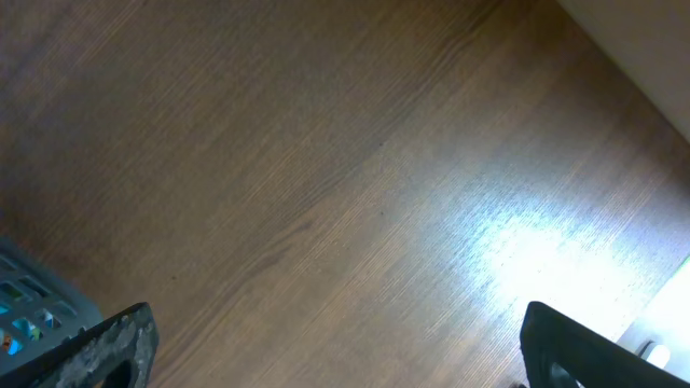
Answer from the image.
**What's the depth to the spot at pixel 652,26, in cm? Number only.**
34.3

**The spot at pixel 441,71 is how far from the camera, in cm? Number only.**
38.4

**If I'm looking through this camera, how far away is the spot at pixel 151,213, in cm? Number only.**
35.8

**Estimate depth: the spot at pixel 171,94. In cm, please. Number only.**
35.5

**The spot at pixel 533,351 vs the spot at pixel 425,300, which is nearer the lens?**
spot at pixel 533,351

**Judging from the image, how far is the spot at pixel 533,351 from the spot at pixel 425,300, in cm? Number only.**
32.6

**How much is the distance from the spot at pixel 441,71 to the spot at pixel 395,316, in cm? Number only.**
27.6

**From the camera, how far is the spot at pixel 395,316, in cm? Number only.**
38.9

